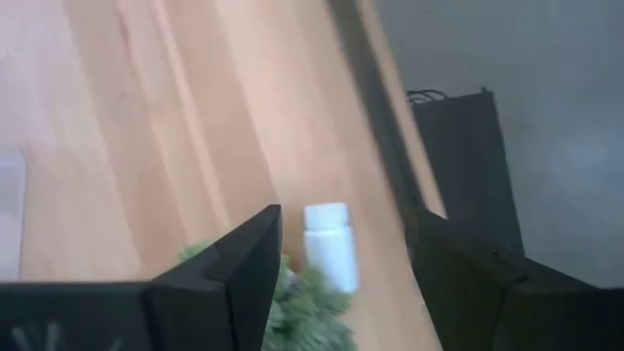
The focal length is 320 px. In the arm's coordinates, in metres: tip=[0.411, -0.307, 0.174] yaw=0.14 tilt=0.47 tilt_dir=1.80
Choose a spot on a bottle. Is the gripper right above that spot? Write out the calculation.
Bottle: pixel (328, 237)
Going straight down, the gripper lands at: (333, 216)
Error right in the picture ≈ -0.003 m
Error up in the picture ≈ -0.017 m
Picture right, in the arm's axes = (cos(yaw), sin(yaw)) = (cos(0.14), sin(0.14)) = (0.990, 0.140)
Picture up, in the arm's axes = (-sin(yaw), cos(yaw)) = (-0.140, 0.990)
Move = error right × picture right + error up × picture up = -0.003 × (0.990, 0.140) + (-0.017) × (-0.140, 0.990) = (-0.001, -0.017) m
New position = tip + move = (0.411, -0.307) + (-0.001, -0.017) = (0.410, -0.324) m
Length of the move = √((-0.001)² + (-0.017)²) = 0.017 m
Lined up (within 0.02 m)? 0.017 < 0.02, so yes
